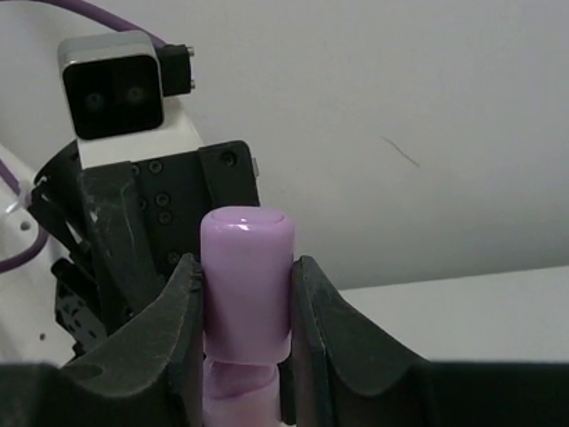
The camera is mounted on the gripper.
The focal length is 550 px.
> depth from camera for the spot at pixel 150,3
(1) 70 cm (2) 98 cm
1
> depth from camera for the spot at pixel 251,89
(1) 36 cm (2) 158 cm (3) 330 cm (4) 76 cm
4
> depth from camera for the spot at pixel 504,58
(1) 71 cm (2) 151 cm
1
> depth from camera for the spot at pixel 136,309
(1) 10 cm (2) 43 cm (3) 21 cm
3
> depth from camera for the spot at pixel 568,302
(1) 98 cm (2) 192 cm (3) 70 cm (4) 137 cm
3
